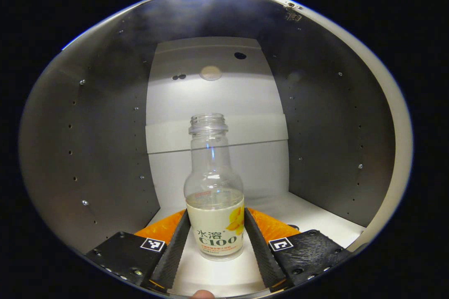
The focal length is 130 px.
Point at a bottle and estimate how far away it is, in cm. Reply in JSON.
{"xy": [213, 188], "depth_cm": 11.1}
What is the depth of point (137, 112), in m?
0.232
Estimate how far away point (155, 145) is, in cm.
27.2
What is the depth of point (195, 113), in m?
0.281
